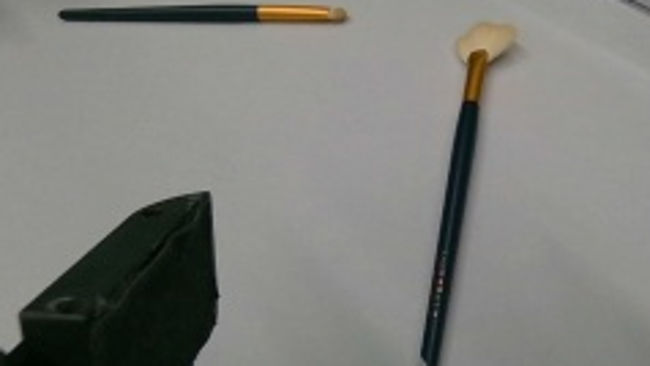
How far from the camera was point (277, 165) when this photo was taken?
22.4 cm

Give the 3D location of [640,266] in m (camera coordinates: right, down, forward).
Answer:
(0.095, 0.025, 0.169)

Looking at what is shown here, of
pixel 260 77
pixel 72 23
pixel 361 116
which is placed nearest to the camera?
pixel 361 116

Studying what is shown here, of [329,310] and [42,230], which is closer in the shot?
[329,310]

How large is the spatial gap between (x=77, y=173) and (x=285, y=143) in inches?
3.17

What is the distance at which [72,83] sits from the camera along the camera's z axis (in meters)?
0.282

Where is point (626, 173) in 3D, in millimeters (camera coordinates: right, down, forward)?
(104, -3, 195)

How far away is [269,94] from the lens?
0.837 ft

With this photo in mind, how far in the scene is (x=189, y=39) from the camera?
0.295m

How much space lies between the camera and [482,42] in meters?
0.247

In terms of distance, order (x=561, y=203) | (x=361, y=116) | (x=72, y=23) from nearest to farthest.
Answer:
(x=561, y=203)
(x=361, y=116)
(x=72, y=23)

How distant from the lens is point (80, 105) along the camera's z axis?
0.269 metres

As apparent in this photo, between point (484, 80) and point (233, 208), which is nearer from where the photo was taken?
point (233, 208)

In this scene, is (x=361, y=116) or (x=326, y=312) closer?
(x=326, y=312)

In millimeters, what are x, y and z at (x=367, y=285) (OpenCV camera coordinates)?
(13, 31, 180)

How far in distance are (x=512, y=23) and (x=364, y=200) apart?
12.6 cm

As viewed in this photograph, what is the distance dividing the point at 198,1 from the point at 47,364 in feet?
0.930

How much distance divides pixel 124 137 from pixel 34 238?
54 mm

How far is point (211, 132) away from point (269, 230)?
0.198ft

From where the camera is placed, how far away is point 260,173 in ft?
0.728

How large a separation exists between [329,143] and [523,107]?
7.7 cm

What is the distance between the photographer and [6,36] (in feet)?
1.054

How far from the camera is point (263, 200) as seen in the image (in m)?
0.212
